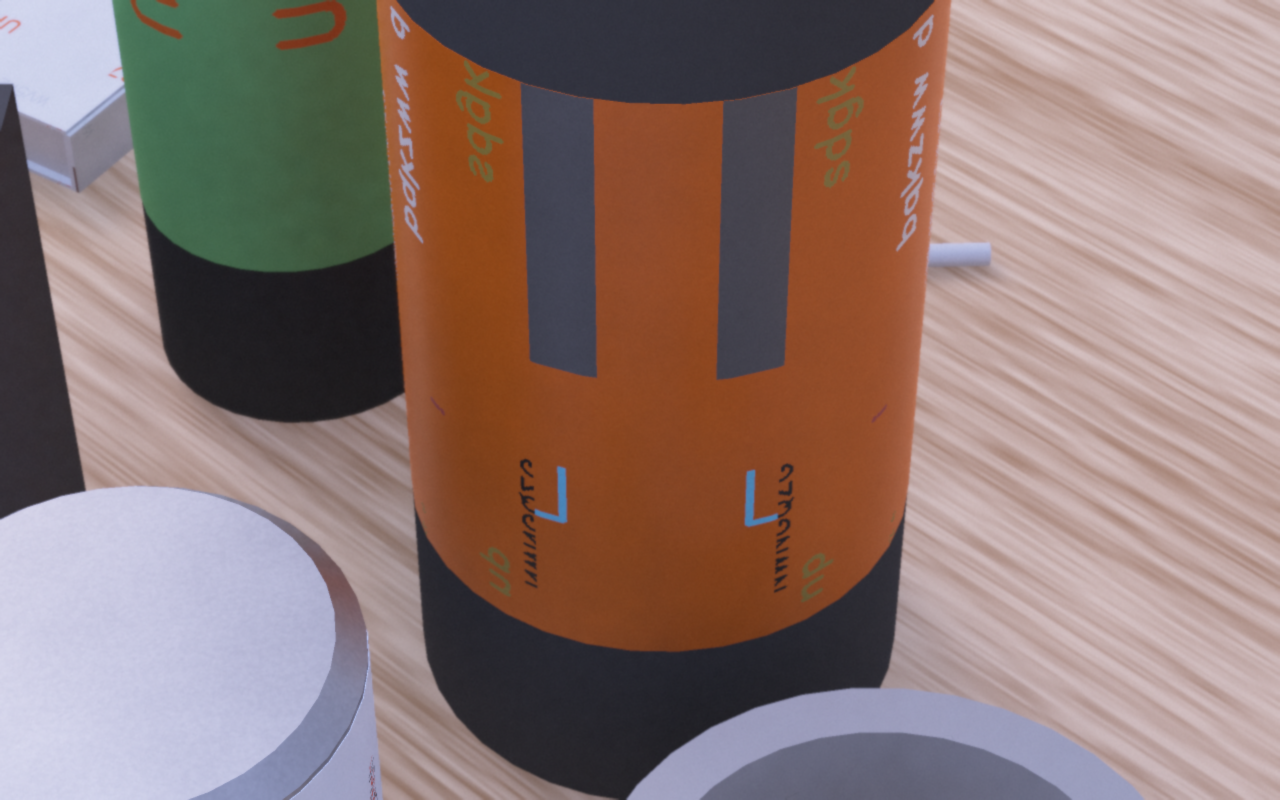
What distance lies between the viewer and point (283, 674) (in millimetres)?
388

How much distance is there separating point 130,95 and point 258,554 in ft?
0.60

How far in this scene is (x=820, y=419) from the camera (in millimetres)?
474

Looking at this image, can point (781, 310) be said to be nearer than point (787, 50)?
No

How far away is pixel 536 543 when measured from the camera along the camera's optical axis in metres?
0.49

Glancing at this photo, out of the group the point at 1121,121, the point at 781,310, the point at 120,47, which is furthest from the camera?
the point at 1121,121

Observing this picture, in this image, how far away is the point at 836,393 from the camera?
47.3 cm

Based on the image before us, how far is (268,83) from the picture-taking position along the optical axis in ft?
1.77

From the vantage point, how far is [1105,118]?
66.9 cm

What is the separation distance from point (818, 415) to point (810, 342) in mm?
17

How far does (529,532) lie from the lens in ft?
1.60

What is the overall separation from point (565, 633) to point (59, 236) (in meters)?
0.19

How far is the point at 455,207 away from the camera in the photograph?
451 millimetres

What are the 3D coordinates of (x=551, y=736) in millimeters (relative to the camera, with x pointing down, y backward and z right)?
(59, -522, -15)

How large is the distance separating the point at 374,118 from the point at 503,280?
110mm

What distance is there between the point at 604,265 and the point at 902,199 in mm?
49

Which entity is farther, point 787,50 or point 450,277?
point 450,277

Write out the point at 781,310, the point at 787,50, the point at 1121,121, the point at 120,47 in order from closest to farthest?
the point at 787,50
the point at 781,310
the point at 120,47
the point at 1121,121

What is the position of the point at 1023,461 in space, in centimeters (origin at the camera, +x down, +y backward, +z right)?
(1.2, -59.0, 7.5)

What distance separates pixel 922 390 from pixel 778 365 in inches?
5.86

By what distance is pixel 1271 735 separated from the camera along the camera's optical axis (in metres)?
0.54

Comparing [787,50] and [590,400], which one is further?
[590,400]

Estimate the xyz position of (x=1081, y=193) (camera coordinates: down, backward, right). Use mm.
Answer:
(-45, -650, 96)
